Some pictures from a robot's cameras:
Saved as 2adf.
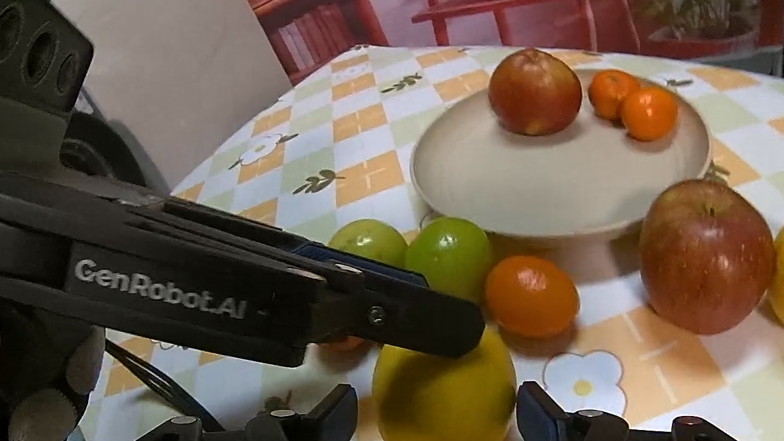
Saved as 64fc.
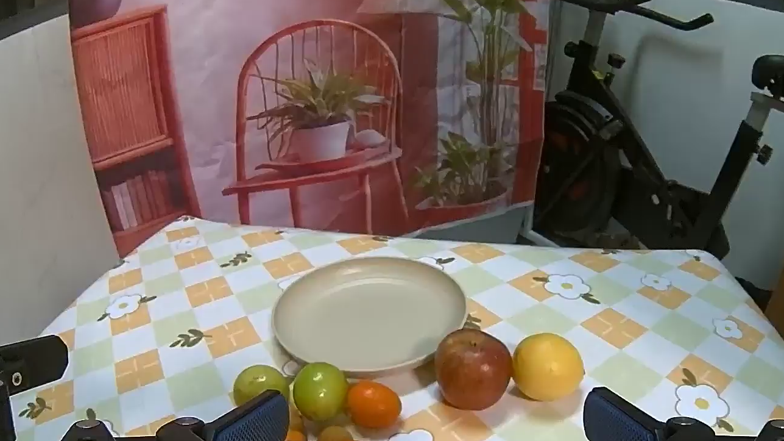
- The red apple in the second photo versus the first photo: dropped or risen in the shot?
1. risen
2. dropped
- 2.
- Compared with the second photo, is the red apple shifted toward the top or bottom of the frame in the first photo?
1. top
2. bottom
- 1.
